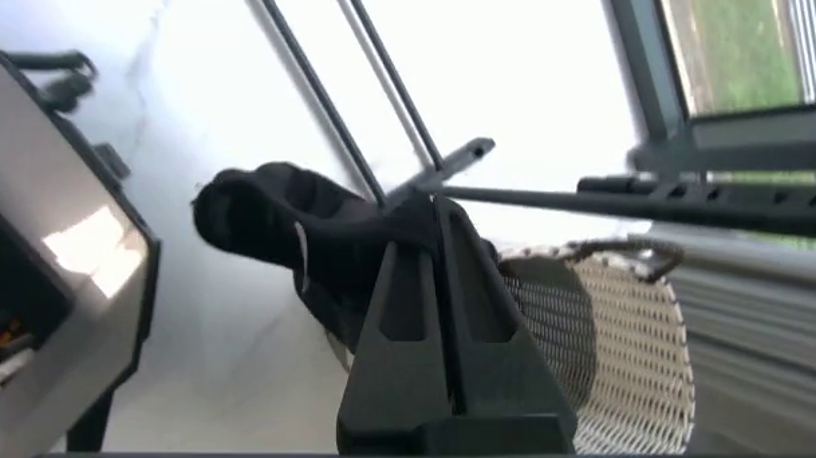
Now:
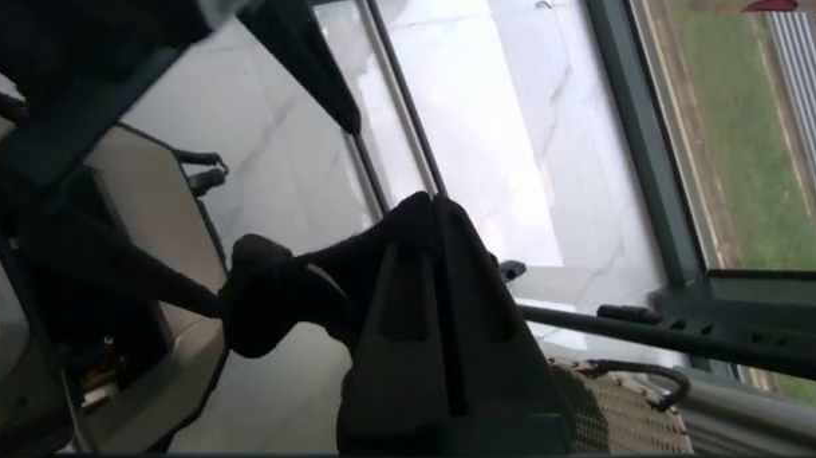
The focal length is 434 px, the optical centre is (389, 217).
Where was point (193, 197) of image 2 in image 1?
[48, 116]
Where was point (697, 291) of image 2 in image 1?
[679, 141]
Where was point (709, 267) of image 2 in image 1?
[692, 115]
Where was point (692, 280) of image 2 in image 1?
[674, 132]
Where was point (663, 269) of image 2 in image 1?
[644, 124]
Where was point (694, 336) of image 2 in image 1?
[698, 206]
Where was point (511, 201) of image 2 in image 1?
[472, 67]
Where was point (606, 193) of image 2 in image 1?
[580, 44]
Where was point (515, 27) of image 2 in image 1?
out of view
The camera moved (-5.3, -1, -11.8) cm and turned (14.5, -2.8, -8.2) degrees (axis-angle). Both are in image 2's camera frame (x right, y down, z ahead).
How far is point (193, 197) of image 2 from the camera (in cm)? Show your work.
Same point in image 1: (48, 116)
Lens distortion: small
With the camera's turn undone = (48, 116) rotated by (-14.5, 2.8, 8.2) degrees = (102, 186)
Shift in x = 102 − 193 = -91 px
Pixels from centre = 102 − 389 = -287 px
Depth = (focal length × move right − pixels from centre × move ahead) / shift = (434 × (-5.3) − (-287) × (-11.8)) / (-91) = (-2300.2 − 3386.6) / (-91) = -5686.8 / (-91) = 62.5 cm
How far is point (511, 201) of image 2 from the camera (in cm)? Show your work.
Same point in image 1: (472, 67)
Lens distortion: small
With the camera's turn undone = (472, 67) rotated by (-14.5, 2.8, 8.2) degrees = (502, 195)
Shift in x = 502 − 511 = -9 px, too small to triangulate
Estimated depth ≈ 107.3 cm
